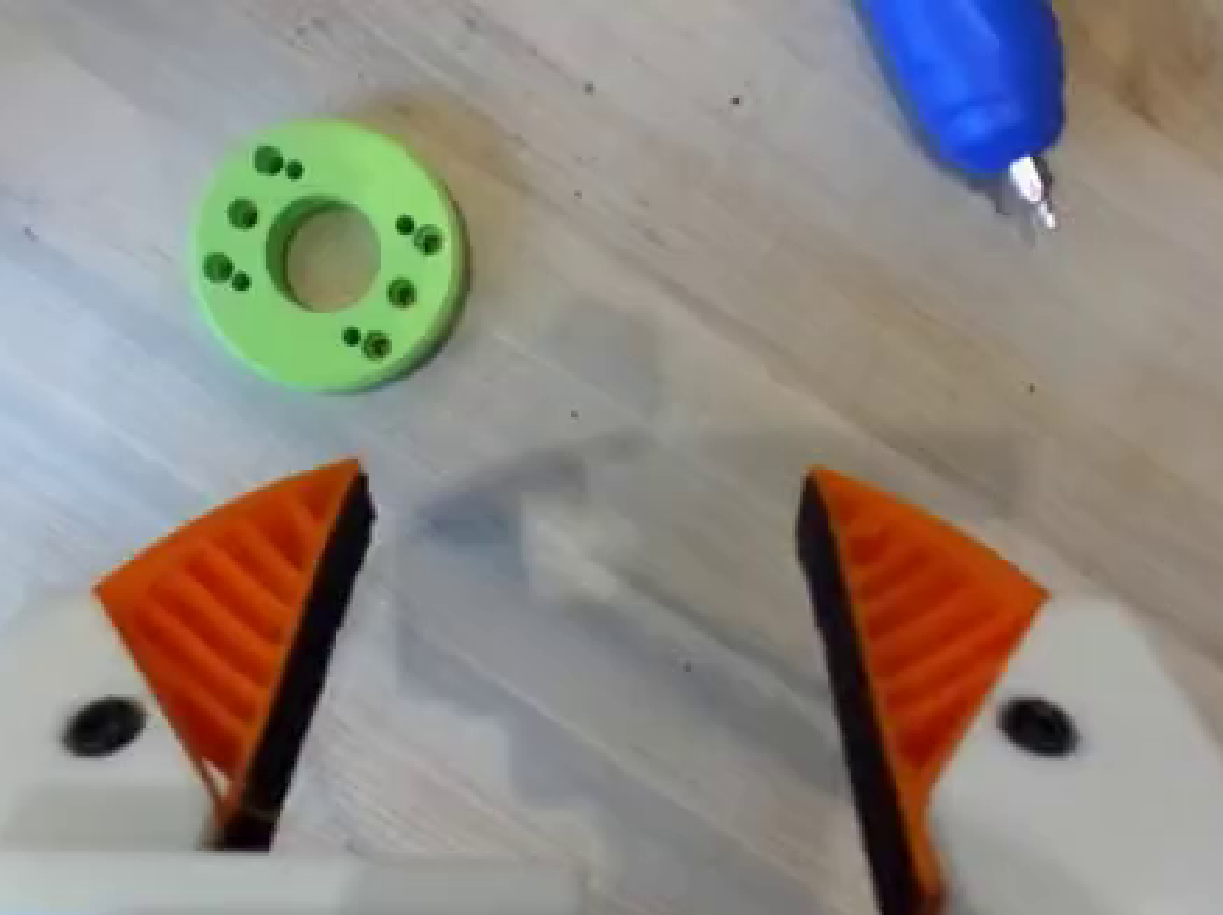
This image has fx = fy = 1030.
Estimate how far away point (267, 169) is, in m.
0.34
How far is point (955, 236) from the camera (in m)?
0.35
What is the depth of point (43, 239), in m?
0.35
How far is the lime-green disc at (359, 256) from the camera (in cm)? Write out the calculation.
Real size ≈ 8.9 cm
Edge pixels: (194, 256), (465, 256)
Apparent size = 465 − 194 = 271 px
Distance = focal length × real size ÷ apparent size = 1030 × 8.9 ÷ 271 = 33.8 cm
